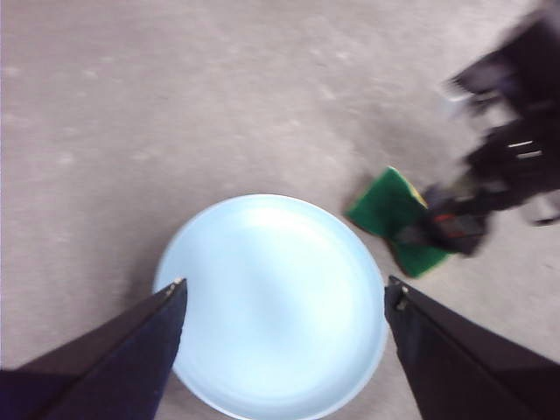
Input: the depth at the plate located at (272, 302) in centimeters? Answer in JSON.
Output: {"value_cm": 36.7}
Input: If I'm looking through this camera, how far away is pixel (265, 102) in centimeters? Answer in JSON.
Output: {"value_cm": 50.9}
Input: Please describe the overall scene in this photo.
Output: A round, pale blue plate rests on a greyish-brown surface, with the two dark fingers of a gripper reaching in from the bottom corners. At the upper right, a blurred dark mechanism, which appears to be another gripper, is at a green object with a yellowish edge.
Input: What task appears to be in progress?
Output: The task appears to be cleaning or handling a plate, with one gripper at the plate and another dark mechanism at a green, sponge-like object.
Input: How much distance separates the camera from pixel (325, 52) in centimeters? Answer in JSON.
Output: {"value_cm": 58.7}
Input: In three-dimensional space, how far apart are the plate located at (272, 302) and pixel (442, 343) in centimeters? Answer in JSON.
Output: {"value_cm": 28.2}
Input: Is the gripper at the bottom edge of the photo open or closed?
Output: It is open.
